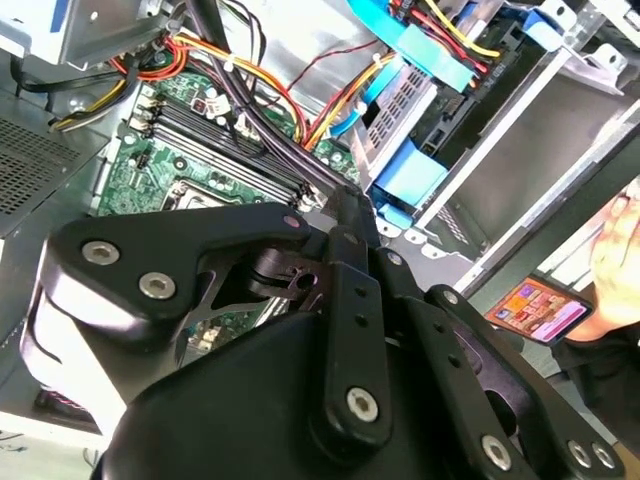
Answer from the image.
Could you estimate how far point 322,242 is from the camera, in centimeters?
12.6 centimeters
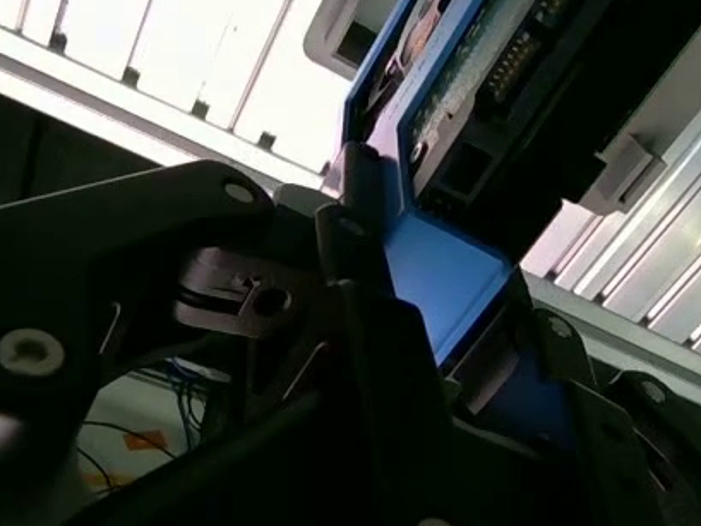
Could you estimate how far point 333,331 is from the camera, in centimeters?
9.2 centimeters
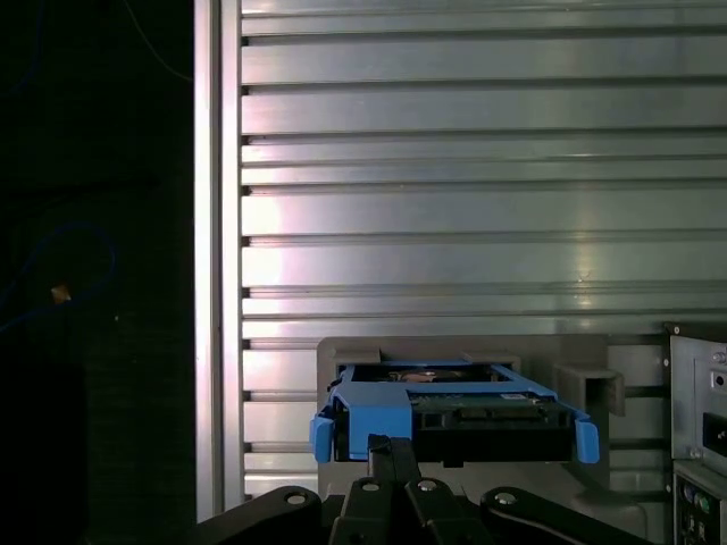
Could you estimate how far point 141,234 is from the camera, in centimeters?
115.3 centimeters
